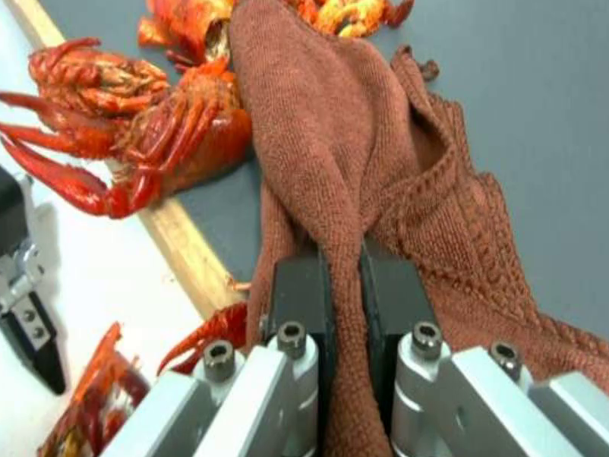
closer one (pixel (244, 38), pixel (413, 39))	pixel (244, 38)
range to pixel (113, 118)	0.16 m
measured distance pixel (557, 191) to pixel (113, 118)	0.21 m
